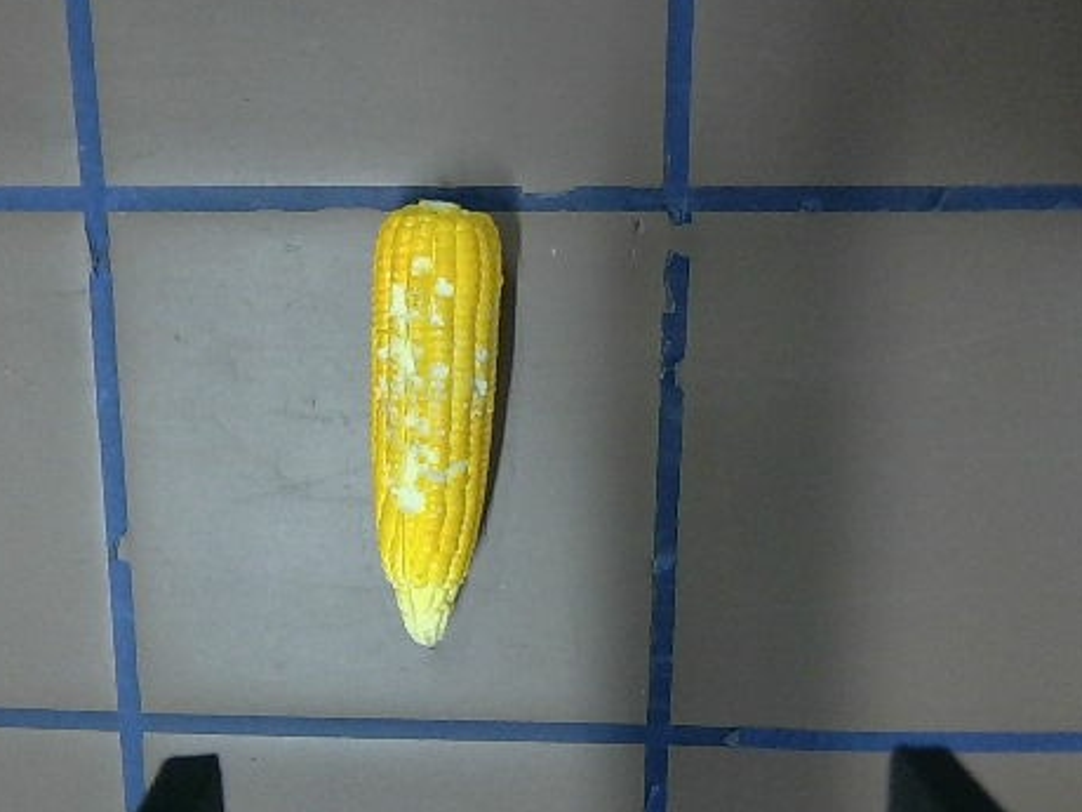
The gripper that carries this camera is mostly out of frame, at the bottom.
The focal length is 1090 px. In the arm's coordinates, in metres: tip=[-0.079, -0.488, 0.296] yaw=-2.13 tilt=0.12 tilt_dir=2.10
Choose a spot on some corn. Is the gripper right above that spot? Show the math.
Corn: at (438, 257)
Spot straight below the gripper: (532, 367)
Gap right in the picture ≈ -0.035 m
Gap up in the picture ≈ 0.051 m
Picture right, in the arm's axes = (cos(yaw), sin(yaw)) = (cos(-2.13), sin(-2.13)) = (-0.531, -0.848)
Picture up, in the arm's axes = (-sin(yaw), cos(yaw)) = (0.848, -0.531)
Move = gap right * picture right + gap up * picture up = -0.035 * (-0.531, -0.848) + 0.051 * (0.848, -0.531) = (0.062, 0.003) m
New position = tip + move = (-0.079, -0.488) + (0.062, 0.003) = (-0.017, -0.485) m
Distance to move = sqrt(0.062^2 + 0.003^2) = 0.062 m
Lined up (within 0.02 m)? 0.062 >= 0.02, so no
